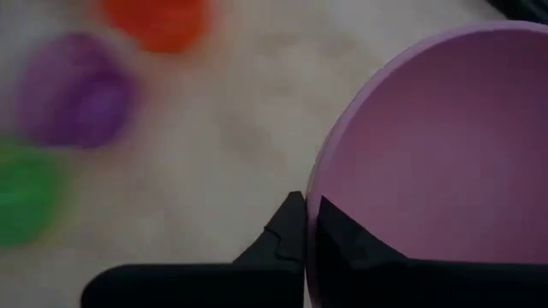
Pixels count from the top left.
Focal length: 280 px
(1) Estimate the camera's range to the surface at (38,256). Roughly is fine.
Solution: 27 cm
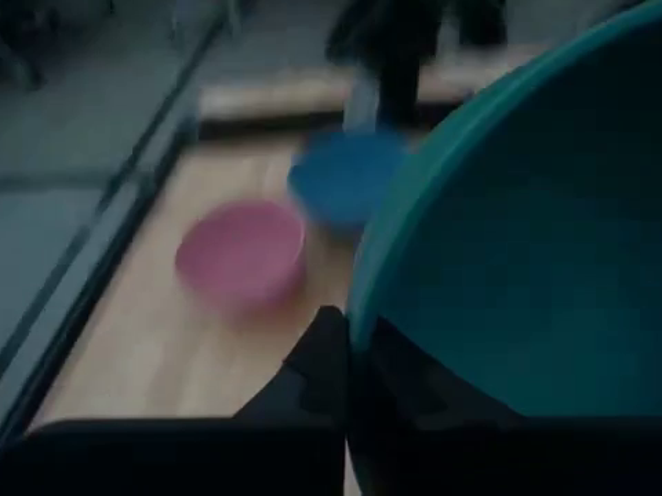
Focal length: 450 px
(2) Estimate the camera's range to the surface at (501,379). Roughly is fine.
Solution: 13 cm
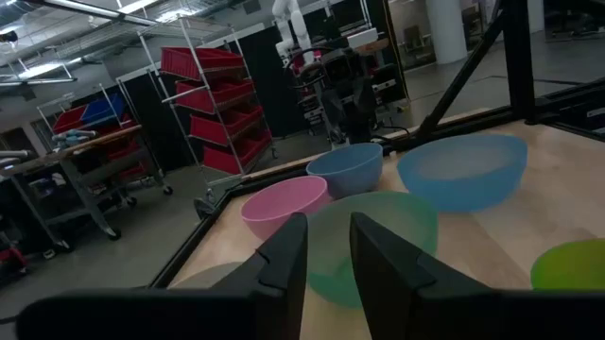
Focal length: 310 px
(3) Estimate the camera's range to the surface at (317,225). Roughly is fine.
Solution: 41 cm
